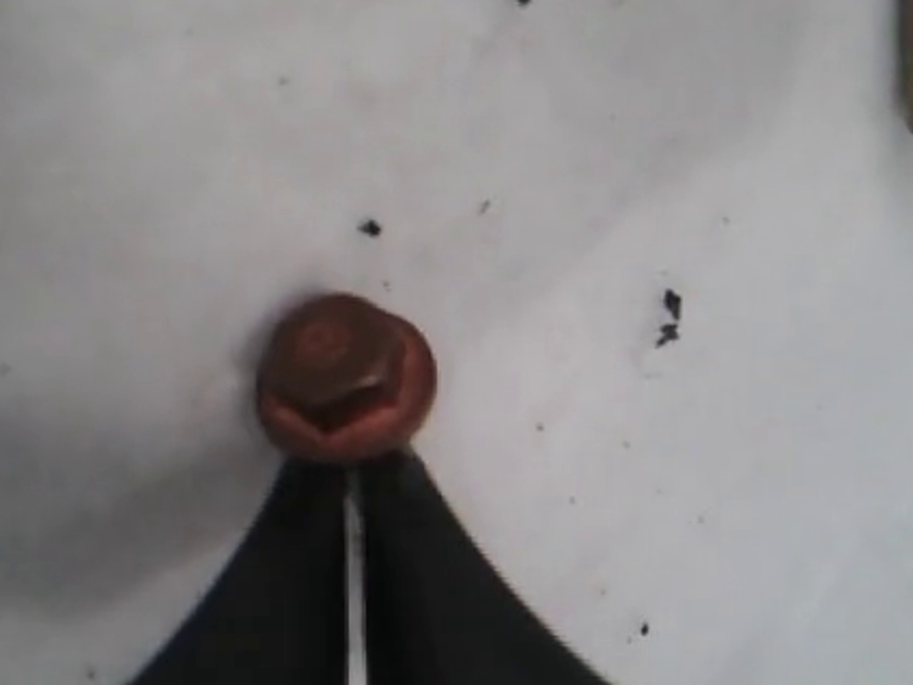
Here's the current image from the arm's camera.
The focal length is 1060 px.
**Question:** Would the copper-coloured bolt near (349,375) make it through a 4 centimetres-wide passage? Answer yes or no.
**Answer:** yes

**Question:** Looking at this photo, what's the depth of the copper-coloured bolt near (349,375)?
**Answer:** 11.2 centimetres

